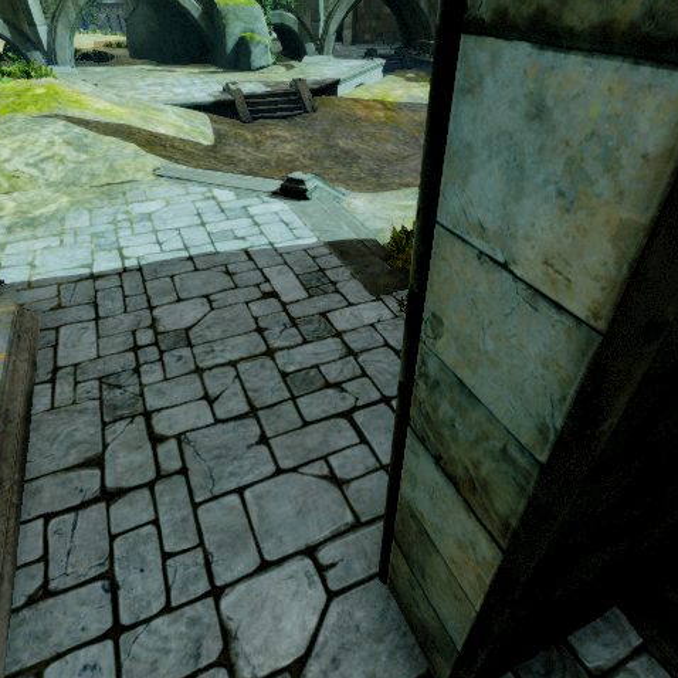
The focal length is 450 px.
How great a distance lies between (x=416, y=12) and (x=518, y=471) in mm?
35293

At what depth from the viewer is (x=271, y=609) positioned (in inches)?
134

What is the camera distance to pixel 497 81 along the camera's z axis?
4.19 ft

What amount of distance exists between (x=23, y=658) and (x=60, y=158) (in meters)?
11.3

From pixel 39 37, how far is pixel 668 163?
30.1 meters

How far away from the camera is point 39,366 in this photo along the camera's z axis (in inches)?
223

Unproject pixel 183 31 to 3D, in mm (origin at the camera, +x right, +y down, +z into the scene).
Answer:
(-8481, -16848, 25691)

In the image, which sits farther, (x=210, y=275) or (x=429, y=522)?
(x=210, y=275)

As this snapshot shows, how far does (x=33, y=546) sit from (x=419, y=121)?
22.5m

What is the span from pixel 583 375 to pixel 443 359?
71cm

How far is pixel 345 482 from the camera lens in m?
4.29

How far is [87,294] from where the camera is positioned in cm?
698

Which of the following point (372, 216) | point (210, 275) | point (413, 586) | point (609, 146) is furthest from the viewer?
point (372, 216)

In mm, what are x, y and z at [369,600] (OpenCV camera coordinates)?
(242, 2023, 3444)

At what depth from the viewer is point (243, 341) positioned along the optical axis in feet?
19.9

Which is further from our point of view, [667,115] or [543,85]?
[543,85]

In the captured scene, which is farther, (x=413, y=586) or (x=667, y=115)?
(x=413, y=586)

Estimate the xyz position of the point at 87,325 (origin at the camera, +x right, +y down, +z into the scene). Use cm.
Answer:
(-345, -17, 636)

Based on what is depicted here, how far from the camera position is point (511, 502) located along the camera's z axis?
67.0 inches

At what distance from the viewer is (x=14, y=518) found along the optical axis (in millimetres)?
4016

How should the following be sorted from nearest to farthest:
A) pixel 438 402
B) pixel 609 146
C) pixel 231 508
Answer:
1. pixel 609 146
2. pixel 438 402
3. pixel 231 508

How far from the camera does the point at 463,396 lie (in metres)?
1.84

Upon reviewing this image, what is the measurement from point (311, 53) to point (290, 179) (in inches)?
888
